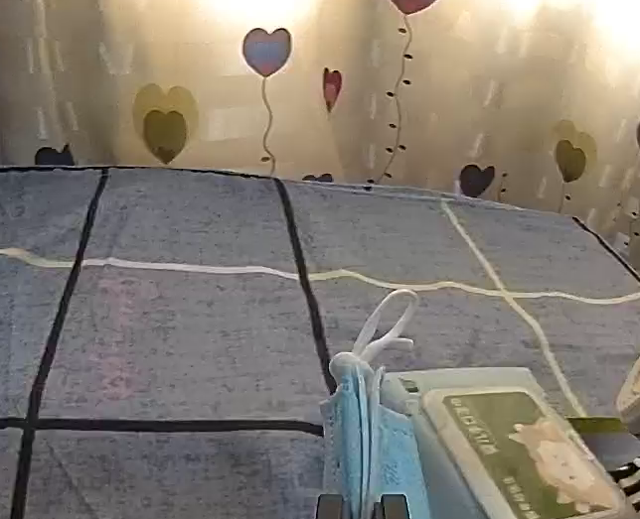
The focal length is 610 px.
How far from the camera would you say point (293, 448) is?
0.293 meters

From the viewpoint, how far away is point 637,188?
0.759m

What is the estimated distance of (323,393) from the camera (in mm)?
337

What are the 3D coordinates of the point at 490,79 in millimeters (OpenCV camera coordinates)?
(179, -198, 623)

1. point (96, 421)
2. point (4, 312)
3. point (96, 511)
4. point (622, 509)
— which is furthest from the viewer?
point (4, 312)

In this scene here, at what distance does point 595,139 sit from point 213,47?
456 millimetres

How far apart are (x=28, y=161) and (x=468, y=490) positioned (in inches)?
19.10

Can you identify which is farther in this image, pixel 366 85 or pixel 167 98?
pixel 366 85

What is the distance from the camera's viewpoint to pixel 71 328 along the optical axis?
0.346 meters

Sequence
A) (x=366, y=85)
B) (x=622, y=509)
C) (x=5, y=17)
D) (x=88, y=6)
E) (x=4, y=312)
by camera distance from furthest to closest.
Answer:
(x=366, y=85), (x=88, y=6), (x=5, y=17), (x=4, y=312), (x=622, y=509)

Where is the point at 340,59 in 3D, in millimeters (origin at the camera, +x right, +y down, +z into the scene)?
(19, -214, 624)

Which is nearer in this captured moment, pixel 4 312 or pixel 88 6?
pixel 4 312

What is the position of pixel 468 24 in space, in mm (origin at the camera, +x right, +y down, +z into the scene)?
(152, -254, 602)

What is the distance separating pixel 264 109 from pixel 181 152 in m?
0.087

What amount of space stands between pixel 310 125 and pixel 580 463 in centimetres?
44.8

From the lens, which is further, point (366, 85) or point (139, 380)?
point (366, 85)

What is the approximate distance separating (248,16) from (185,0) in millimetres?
60

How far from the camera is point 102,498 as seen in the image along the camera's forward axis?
25.2 centimetres

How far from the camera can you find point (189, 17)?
0.518m

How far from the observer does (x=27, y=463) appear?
257 mm

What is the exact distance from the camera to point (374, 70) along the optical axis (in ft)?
2.125

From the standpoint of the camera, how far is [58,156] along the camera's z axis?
52.9 centimetres

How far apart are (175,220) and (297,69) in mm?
195
